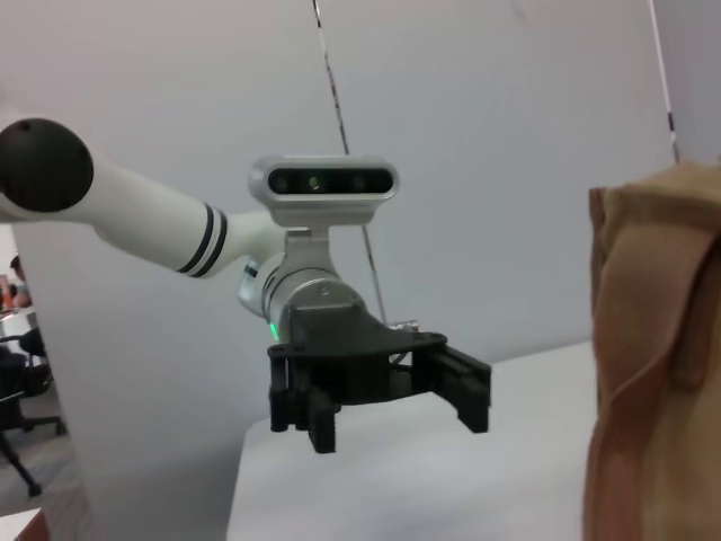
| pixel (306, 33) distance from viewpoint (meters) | 0.836 |
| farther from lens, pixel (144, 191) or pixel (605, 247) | pixel (144, 191) |
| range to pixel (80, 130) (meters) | 0.808 |
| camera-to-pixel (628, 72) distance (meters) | 0.900 |
